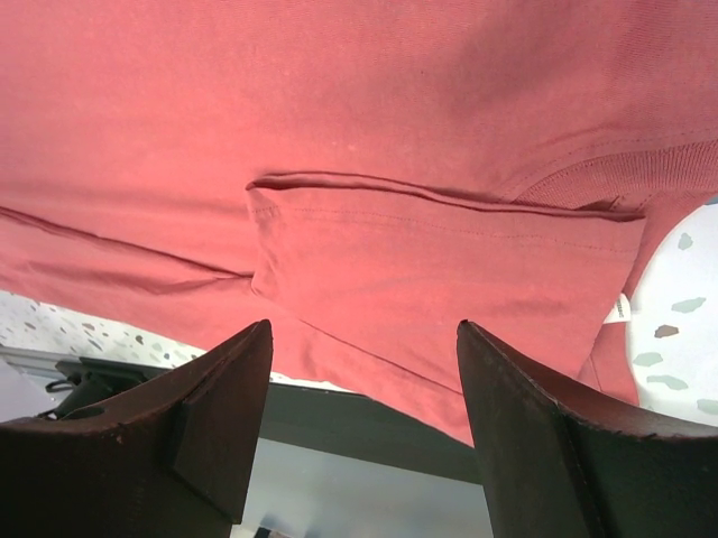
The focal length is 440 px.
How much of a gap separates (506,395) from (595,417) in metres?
0.029

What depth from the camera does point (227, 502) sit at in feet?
0.330

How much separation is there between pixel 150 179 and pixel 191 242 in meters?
0.051

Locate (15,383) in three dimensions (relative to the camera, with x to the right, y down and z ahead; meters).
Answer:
(-0.604, 0.185, 0.746)

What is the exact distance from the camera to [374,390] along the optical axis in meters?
0.341

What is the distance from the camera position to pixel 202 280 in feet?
1.100

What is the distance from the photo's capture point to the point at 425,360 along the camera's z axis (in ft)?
1.011

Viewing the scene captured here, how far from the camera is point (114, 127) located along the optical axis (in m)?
0.264

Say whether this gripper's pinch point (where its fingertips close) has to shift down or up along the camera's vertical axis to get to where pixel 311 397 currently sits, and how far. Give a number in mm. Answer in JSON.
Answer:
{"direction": "down", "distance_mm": 94}

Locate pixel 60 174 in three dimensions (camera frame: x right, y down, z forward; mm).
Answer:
(-225, -74, 318)

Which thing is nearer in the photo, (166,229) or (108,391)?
(166,229)

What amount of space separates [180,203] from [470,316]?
0.201 meters

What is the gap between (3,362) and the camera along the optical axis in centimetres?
72.9

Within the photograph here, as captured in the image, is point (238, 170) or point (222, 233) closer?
point (238, 170)

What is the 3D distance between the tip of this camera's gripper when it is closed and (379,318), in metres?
0.147

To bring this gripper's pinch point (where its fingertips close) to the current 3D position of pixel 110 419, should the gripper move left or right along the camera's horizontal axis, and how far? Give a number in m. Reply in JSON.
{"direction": "left", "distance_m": 0.037}

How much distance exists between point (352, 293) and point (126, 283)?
8.60 inches

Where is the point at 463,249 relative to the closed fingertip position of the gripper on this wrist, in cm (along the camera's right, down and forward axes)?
(5.1, -3.2, 8.1)

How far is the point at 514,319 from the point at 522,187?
8.6 centimetres

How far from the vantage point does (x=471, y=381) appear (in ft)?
0.414

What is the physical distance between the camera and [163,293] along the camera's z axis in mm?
355

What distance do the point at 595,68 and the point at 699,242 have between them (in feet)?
0.288

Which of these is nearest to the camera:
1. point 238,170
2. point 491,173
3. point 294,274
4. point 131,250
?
point 491,173

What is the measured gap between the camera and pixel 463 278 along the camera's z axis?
24.4 cm

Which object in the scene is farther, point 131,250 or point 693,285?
point 131,250

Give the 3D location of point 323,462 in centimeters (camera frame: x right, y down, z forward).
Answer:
(-5.1, 21.2, 50.0)

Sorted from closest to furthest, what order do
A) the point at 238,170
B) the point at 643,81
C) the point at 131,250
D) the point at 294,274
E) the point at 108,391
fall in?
the point at 643,81, the point at 238,170, the point at 294,274, the point at 131,250, the point at 108,391
